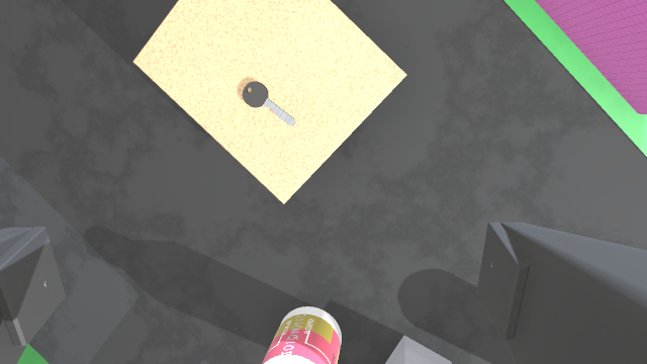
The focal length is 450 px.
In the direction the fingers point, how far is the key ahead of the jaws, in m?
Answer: around 0.250 meters
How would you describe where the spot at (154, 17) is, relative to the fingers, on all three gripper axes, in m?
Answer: left by 0.135 meters, then up by 0.020 meters, then forward by 0.351 meters
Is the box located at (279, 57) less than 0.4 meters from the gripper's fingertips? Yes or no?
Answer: yes
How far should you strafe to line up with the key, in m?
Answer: left by 0.031 meters
